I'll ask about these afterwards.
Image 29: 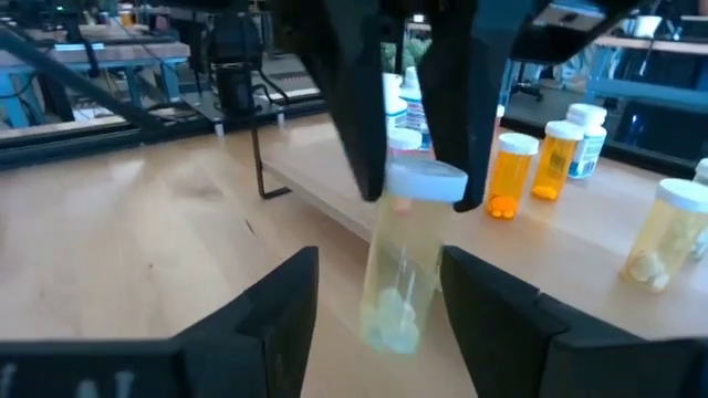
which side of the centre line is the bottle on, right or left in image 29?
right
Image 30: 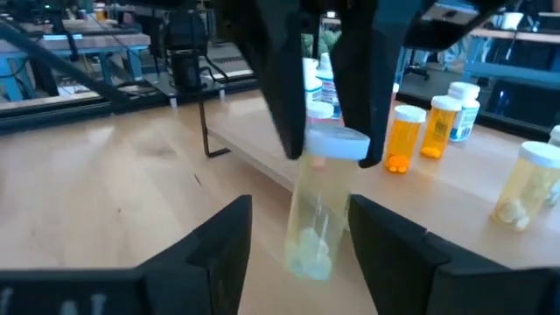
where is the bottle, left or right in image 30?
right
